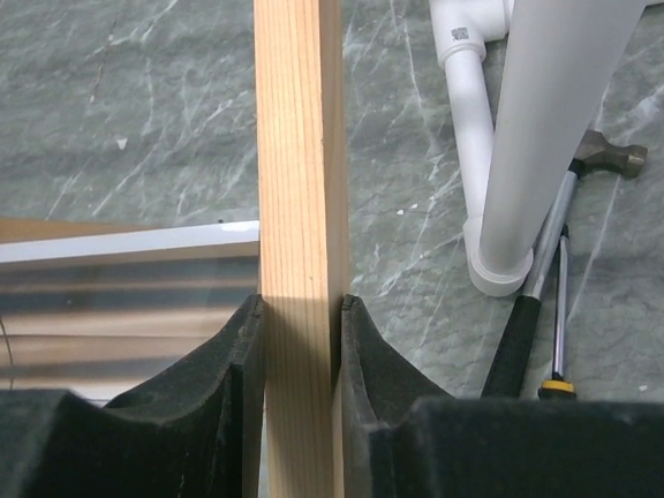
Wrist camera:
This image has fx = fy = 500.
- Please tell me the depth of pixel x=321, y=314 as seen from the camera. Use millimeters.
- 128 mm
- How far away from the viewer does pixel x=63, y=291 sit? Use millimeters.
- 402 mm
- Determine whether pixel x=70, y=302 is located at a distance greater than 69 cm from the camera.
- no
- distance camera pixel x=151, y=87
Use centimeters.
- 45.1 cm
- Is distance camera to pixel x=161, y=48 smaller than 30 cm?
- no
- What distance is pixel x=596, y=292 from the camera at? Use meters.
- 0.306 m
